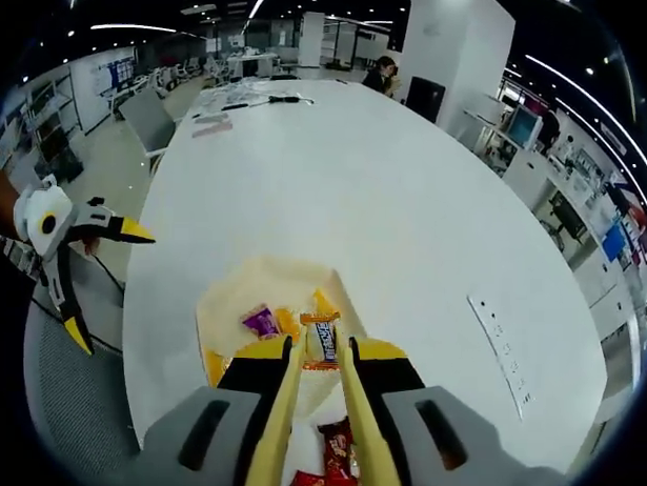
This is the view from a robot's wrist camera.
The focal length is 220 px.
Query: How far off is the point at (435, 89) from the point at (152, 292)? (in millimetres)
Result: approximately 2829 millimetres
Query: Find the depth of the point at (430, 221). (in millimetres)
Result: approximately 439 millimetres
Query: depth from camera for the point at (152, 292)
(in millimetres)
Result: approximately 273 millimetres
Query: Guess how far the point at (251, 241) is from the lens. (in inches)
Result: approximately 14.1 inches
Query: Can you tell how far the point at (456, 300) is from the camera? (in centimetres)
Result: approximately 32.3 centimetres
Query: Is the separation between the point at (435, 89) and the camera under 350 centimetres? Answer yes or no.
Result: yes
